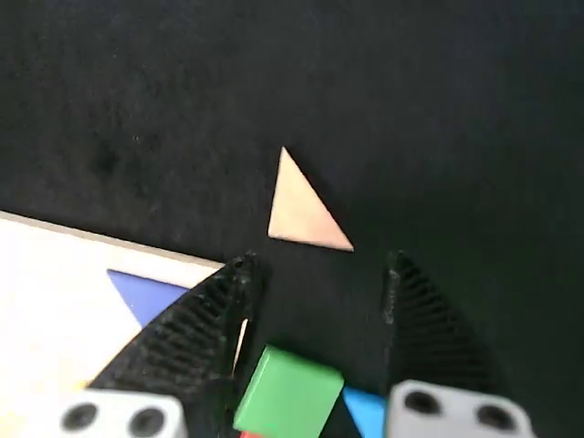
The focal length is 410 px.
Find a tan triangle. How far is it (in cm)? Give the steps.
Position in the image: (305, 212)
Endpoints: (268, 233), (319, 197)
Apparent size = sqrt((319 - 268)**2 + (233 - 197)**2) = 62 px
Physical size ~ 2.6 cm
Distance from the camera = focal length * physical size / apparent size = 410 * 2.6 / 62 = 17.2 cm
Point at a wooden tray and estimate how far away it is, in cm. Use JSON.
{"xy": [64, 283], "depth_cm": 17.3}
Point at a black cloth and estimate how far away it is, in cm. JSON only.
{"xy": [438, 91], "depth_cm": 17.2}
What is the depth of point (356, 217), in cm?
17.7
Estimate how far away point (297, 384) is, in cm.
17.8
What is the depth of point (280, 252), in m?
0.177
